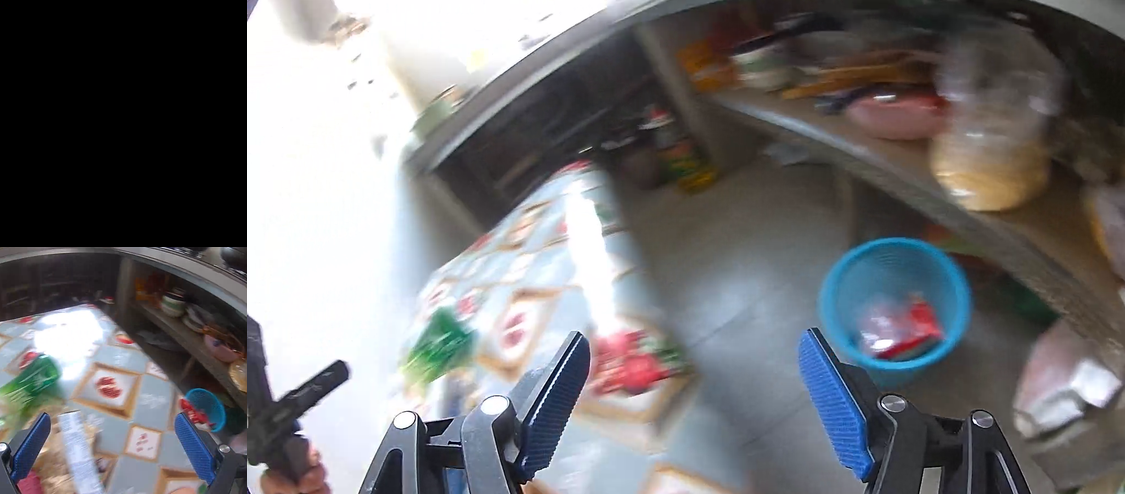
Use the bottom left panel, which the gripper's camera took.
- In terms of depth, which comes first from the camera: the low shelf located at [201, 342] or the counter located at [162, 253]?
[A] the counter [B] the low shelf
- A
- Say the depth of the patterned table located at [116, 357].
[A] 43 centimetres [B] 88 centimetres
- A
- Tell me the distance between the camera and the blue bin located at [207, 407].
[A] 79 centimetres [B] 126 centimetres
- A
